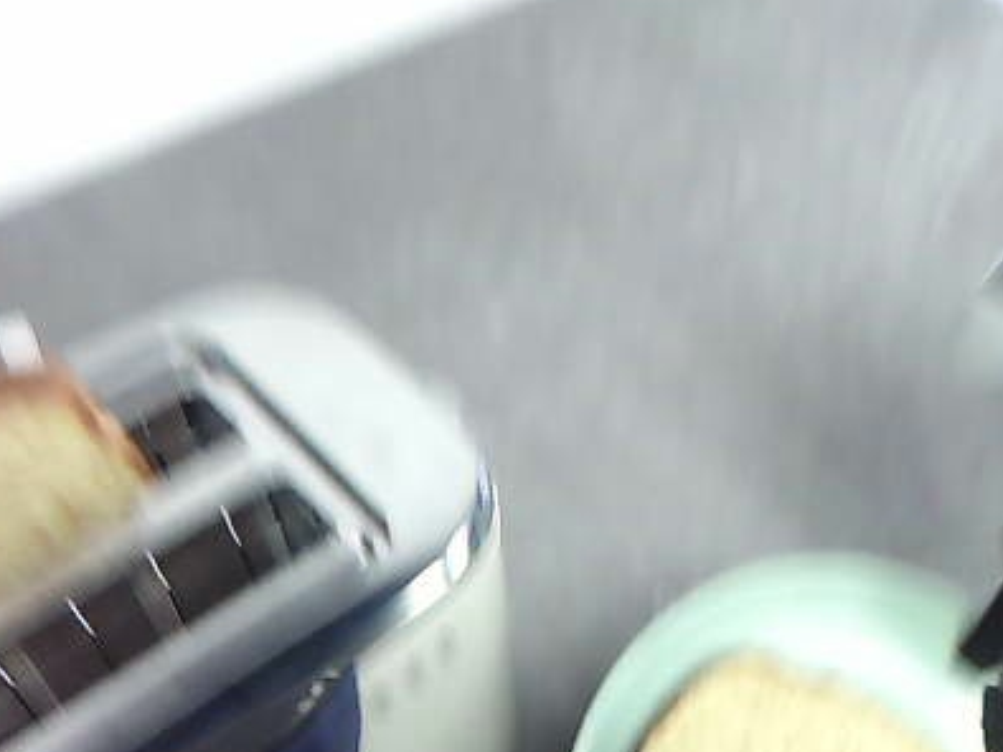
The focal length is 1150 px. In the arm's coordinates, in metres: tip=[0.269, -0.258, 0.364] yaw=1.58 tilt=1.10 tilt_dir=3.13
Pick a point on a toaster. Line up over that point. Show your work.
Toaster: pixel (420, 618)
Where the gripper would land: below the image
Error right in the image ≈ -0.068 m
Error up in the image ≈ 0.129 m
Image right, in the arm's axes = (cos(yaw), sin(yaw)) = (cos(1.58), sin(1.58)) = (-0.009, 1.000)
Image up, in the arm's axes = (-sin(yaw), cos(yaw)) = (-1.000, -0.009)
Move = error right × image right + error up × image up = -0.068 × (-0.009, 1.000) + 0.129 × (-1.000, -0.009) = (-0.128, -0.069) m
Target = tip + move = (0.269, -0.258) + (-0.128, -0.069) = (0.141, -0.327) m
Length of the move = √((-0.128)² + (-0.069)²) = 0.145 m
Lined up already (within 0.02 m)? 0.145 ≥ 0.02, so no
